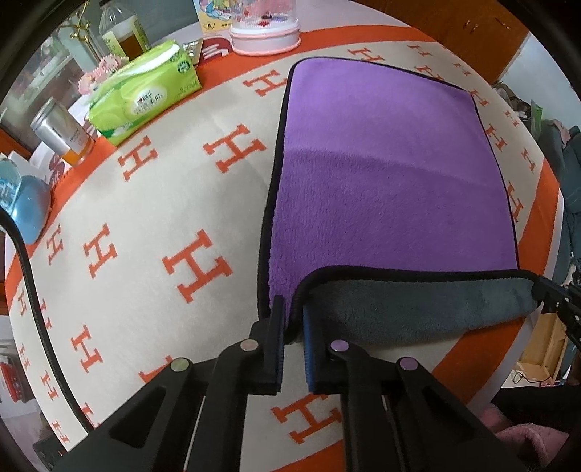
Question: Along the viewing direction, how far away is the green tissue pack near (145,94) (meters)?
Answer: approx. 0.163 meters

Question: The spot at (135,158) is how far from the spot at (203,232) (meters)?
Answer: approx. 0.134 meters

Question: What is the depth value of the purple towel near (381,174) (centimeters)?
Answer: approx. 17.6 centimeters

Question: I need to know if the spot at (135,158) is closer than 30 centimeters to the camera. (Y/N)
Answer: Y

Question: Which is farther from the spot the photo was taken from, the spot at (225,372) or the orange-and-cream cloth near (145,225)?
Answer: the orange-and-cream cloth near (145,225)

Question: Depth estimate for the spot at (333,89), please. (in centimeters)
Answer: approx. 20.1 centimeters

